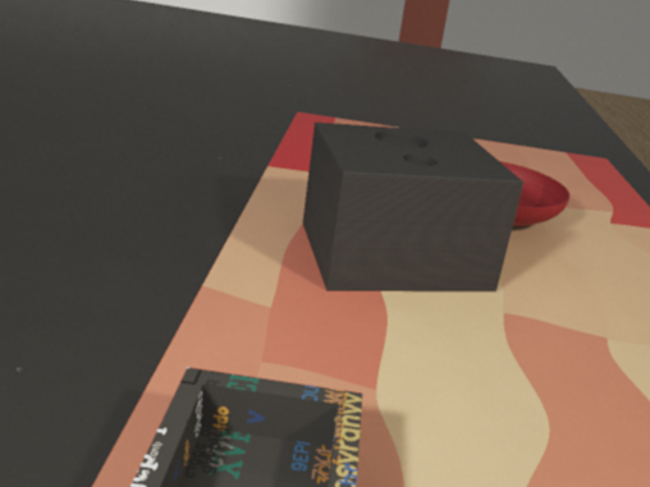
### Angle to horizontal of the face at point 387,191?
90 deg

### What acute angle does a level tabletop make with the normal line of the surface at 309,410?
0 deg

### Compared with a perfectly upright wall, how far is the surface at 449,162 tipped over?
90 deg

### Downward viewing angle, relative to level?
26 deg

